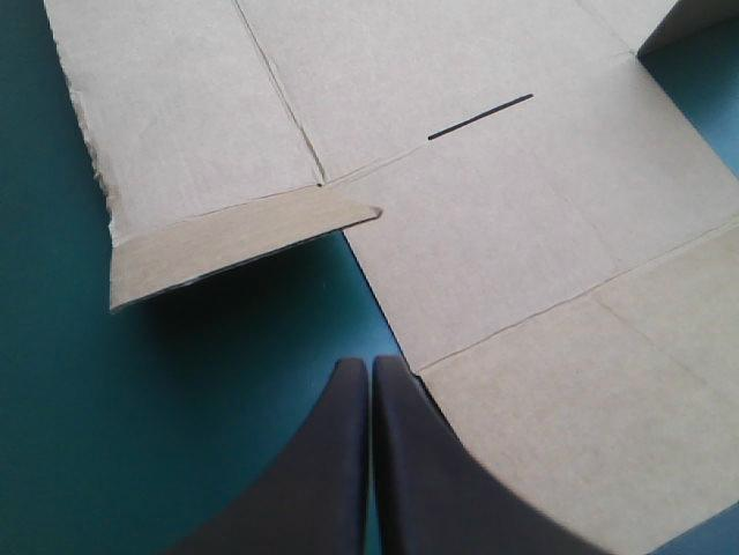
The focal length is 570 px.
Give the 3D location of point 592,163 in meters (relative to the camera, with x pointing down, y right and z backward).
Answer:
(-0.042, 0.110, -0.279)

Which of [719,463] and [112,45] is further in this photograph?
[112,45]

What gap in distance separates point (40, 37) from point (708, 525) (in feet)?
1.33

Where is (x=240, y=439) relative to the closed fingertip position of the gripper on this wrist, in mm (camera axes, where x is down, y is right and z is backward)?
(46, -52, -114)

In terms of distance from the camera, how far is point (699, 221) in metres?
0.26

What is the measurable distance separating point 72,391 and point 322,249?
12.4 cm

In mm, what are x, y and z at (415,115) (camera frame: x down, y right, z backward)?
(-70, 26, -299)

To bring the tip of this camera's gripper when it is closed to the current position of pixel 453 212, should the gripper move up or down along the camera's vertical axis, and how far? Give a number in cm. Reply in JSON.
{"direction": "up", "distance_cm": 4.9}

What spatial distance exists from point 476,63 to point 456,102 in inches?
1.12

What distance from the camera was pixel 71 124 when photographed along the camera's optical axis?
12.16 inches

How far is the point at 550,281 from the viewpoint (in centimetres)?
25.4

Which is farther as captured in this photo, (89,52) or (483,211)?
(89,52)

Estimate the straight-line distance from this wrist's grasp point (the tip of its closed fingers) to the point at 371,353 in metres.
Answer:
0.13

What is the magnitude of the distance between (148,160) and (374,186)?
118 mm

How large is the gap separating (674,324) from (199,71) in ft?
0.88

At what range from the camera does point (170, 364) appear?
0.25 meters

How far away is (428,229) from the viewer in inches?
10.61

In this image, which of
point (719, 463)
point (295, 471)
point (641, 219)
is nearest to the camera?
point (295, 471)

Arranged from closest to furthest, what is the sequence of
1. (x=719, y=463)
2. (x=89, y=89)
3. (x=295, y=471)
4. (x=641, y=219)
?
(x=295, y=471) < (x=719, y=463) < (x=641, y=219) < (x=89, y=89)

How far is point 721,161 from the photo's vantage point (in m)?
0.27

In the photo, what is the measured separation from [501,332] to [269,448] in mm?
108

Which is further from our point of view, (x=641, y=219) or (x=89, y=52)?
(x=89, y=52)

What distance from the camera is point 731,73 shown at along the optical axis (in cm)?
29.5

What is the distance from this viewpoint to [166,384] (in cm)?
24.6

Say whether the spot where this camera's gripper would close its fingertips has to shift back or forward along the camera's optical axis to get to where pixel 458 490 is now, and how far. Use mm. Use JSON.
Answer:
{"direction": "back", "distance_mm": 49}

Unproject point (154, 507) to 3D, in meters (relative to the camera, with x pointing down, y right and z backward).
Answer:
(0.101, -0.082, -0.225)

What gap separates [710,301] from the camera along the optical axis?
0.24m
